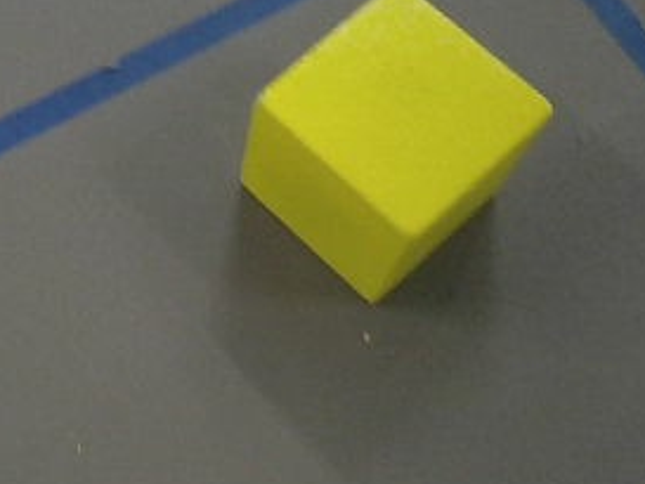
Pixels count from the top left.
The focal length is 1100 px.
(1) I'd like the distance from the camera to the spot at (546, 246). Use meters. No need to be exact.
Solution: Roughly 0.31 meters from the viewpoint.
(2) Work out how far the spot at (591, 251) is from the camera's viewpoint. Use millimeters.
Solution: I'd say 311 millimeters.
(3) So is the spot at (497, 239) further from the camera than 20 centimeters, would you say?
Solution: Yes
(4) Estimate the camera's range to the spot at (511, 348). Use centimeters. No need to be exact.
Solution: 30 centimeters from the camera.
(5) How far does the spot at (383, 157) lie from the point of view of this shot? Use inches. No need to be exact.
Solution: Roughly 10 inches from the viewpoint.
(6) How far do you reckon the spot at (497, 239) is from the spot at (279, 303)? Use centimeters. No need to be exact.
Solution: Somewhere around 6 centimeters.
